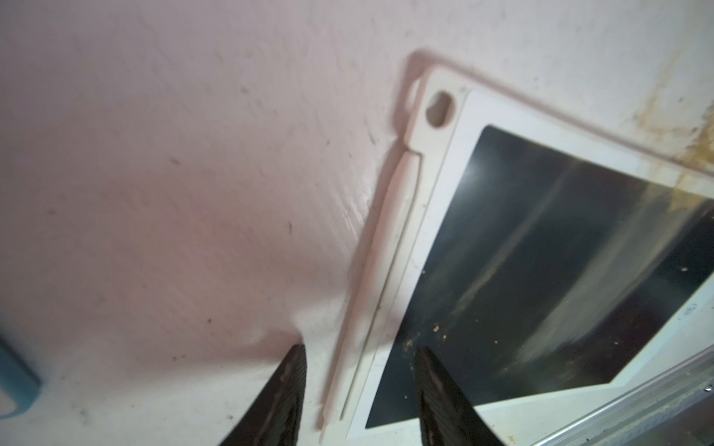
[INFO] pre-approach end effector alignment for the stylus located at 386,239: Right: 1.0cm; up: 4.3cm.
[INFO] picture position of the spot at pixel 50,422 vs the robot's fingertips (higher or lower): Lower.
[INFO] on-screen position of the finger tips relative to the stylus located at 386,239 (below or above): Below.
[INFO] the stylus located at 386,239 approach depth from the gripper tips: 1.2cm.
